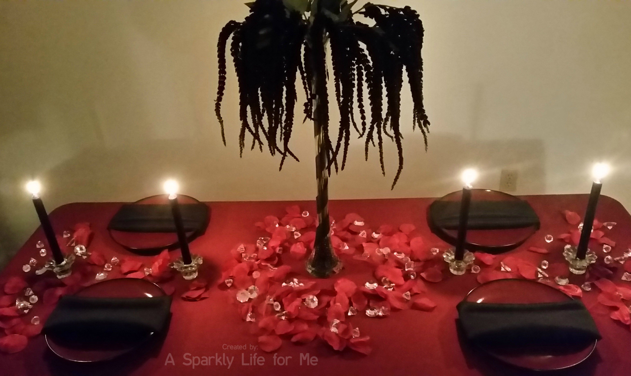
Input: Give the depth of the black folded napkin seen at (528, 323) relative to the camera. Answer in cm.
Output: Approximately 125 centimetres.
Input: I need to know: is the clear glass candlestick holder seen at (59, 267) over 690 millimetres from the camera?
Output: Yes.
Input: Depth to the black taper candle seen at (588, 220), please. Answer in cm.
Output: Approximately 138 centimetres.
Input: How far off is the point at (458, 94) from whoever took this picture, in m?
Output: Approximately 1.68 metres.
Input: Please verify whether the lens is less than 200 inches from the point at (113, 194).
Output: Yes.
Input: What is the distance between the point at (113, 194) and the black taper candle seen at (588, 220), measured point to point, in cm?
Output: Approximately 122 centimetres.
